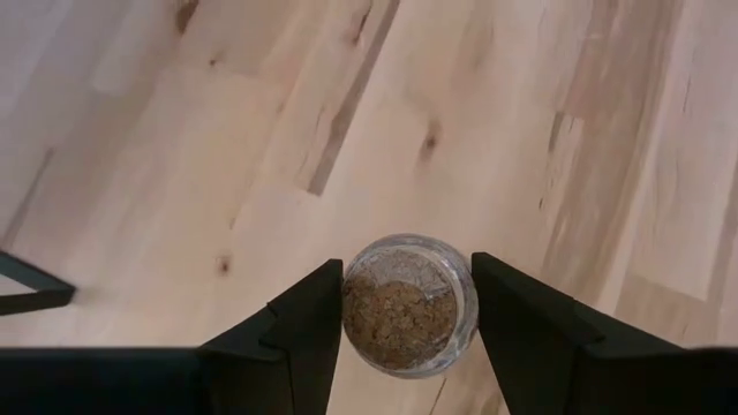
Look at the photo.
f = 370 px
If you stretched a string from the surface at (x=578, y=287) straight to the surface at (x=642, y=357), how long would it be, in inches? 7.4 inches
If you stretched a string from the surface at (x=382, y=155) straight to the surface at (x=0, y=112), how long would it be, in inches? 10.1 inches
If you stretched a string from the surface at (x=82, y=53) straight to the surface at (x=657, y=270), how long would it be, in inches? 15.2 inches
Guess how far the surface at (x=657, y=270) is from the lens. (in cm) 20.8 centimetres
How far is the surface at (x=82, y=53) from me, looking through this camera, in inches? 9.9 inches
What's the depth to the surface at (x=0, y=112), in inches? 9.7 inches
